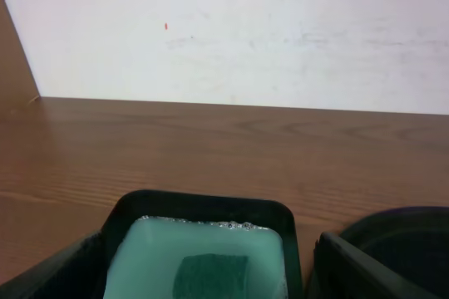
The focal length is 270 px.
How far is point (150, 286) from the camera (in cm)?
24.9
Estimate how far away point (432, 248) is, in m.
0.280
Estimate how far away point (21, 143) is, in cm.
48.1
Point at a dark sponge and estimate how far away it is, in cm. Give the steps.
Pixel: (211, 276)
Edges: (175, 276), (245, 276)
Size in the image = 245 - 175 = 70 px
Real size ≈ 6.0 cm
Distance from the camera = focal length · real size / size in the image = 270 · 6.0 / 70 = 23.1 cm
